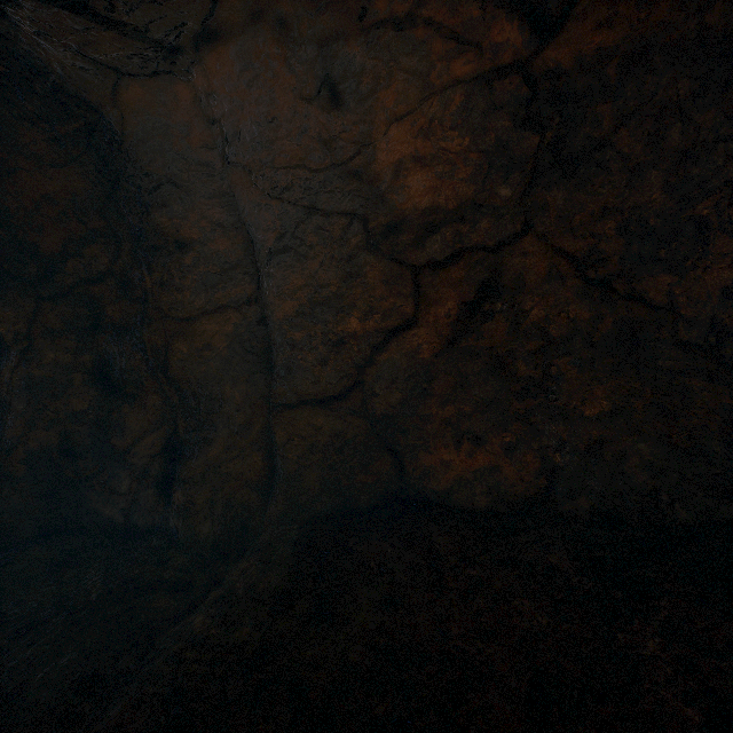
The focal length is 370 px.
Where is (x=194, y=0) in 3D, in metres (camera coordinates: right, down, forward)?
(-1.36, -2.89, 2.89)

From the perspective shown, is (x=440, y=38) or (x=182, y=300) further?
(x=182, y=300)

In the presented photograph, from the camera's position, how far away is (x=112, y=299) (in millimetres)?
4773

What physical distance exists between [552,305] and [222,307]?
3538mm

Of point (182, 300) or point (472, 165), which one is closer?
point (472, 165)

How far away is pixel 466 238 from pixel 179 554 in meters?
4.18

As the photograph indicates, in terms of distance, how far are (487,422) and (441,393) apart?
0.53m

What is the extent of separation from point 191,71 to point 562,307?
4.15m

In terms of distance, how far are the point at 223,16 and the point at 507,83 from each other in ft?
8.38

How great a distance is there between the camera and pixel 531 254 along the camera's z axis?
3.48 metres

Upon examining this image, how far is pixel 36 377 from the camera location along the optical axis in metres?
4.65

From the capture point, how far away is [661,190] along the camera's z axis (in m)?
3.41

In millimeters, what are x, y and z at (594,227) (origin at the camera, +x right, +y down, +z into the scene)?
(2165, -1319, 3473)

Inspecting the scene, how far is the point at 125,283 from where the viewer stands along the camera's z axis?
4.71 metres

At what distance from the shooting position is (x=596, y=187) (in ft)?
11.3

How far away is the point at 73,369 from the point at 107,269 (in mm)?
1364

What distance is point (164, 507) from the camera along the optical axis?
4266 mm

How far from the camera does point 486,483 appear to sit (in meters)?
3.46

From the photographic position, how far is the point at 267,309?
14.2 ft

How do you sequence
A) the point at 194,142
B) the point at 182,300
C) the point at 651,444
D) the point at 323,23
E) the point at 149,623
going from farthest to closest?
the point at 182,300 > the point at 194,142 > the point at 323,23 > the point at 651,444 > the point at 149,623

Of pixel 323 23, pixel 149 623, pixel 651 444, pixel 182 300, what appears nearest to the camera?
pixel 149 623

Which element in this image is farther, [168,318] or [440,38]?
[168,318]

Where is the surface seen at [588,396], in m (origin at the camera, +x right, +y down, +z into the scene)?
(1.93, 0.26, 3.19)
